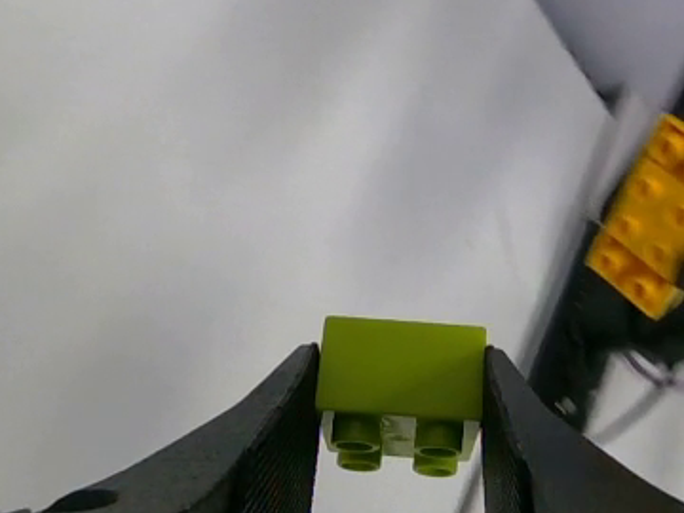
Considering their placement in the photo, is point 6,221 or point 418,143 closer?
point 6,221

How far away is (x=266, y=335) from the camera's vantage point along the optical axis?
443mm

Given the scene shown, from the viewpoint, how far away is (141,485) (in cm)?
8.3

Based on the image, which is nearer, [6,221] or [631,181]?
[631,181]

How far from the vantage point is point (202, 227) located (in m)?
0.430

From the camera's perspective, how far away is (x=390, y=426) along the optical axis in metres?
0.138

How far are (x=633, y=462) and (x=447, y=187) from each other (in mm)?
331

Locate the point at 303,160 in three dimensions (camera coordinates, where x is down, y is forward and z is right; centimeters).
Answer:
(-6.1, 48.1, -2.4)

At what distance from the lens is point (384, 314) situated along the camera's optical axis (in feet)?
1.649

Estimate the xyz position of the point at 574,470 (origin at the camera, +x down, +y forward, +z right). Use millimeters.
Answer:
(25, 83, 27)

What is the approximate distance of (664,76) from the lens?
0.734 metres

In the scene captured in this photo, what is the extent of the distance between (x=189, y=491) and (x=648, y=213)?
201 mm

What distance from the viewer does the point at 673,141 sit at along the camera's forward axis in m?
0.227

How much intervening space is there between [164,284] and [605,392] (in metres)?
0.431

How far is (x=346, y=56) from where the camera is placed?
20.43 inches

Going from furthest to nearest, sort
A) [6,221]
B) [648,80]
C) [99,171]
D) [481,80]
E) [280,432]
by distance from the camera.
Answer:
[648,80] → [481,80] → [99,171] → [6,221] → [280,432]

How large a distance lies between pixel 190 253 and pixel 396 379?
303 millimetres

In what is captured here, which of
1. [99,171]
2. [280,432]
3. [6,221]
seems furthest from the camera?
[99,171]

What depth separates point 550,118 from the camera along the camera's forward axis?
2.182 feet

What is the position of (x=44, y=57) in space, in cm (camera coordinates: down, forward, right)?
(-9.9, 39.2, -14.7)

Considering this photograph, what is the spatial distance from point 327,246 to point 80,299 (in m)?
0.158

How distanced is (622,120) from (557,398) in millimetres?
316

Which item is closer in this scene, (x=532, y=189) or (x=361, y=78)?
(x=361, y=78)
